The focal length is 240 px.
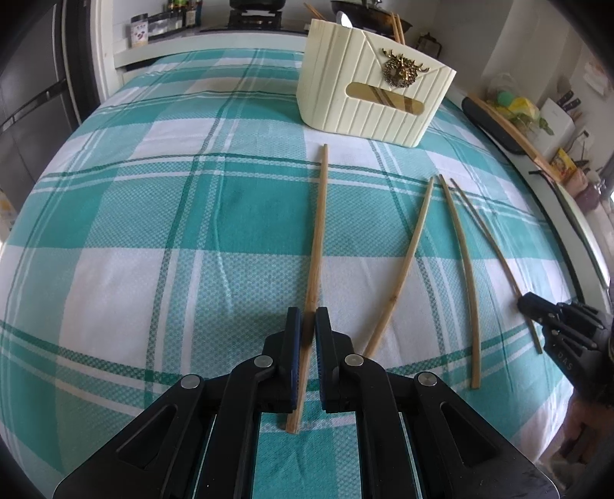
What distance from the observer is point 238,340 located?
0.382 feet

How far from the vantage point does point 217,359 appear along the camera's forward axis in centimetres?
10.9

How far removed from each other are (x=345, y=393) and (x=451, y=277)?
0.486 feet

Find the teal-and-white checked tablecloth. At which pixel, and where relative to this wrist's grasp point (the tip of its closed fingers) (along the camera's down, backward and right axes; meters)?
(153,238), offset (-0.045, -0.006, -0.102)

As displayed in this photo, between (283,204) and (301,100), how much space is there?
17.3 cm

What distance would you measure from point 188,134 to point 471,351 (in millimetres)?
319

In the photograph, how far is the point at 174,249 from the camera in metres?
0.136

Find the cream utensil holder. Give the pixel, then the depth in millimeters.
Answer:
(368, 91), 197 millimeters

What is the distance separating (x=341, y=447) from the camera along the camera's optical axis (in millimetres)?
93

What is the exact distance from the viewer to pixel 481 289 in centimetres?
16.6

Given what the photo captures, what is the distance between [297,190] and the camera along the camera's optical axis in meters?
0.182

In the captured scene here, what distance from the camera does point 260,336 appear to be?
0.393 feet

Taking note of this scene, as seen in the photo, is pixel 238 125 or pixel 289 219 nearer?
pixel 289 219

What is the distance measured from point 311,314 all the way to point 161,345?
0.086 metres

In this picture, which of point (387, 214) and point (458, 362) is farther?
point (387, 214)

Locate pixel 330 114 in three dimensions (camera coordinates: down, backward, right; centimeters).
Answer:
(-14.9, -22.0, 2.8)

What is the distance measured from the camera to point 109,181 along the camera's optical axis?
153 mm

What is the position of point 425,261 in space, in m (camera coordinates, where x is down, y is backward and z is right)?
(0.005, -0.168, 0.093)

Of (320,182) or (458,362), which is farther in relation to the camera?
(320,182)
